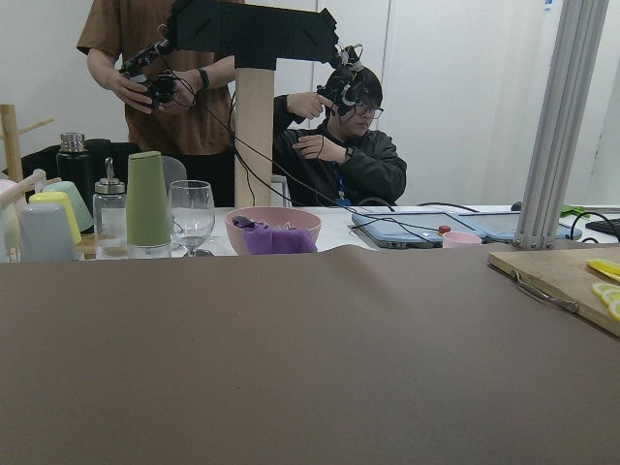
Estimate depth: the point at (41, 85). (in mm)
2168 millimetres
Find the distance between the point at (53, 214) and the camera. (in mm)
658 millimetres
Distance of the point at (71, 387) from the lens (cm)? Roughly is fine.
37 centimetres
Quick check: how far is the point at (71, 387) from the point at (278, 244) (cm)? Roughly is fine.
48 centimetres
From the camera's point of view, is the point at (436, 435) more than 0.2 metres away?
yep
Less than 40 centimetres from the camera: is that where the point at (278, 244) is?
nope
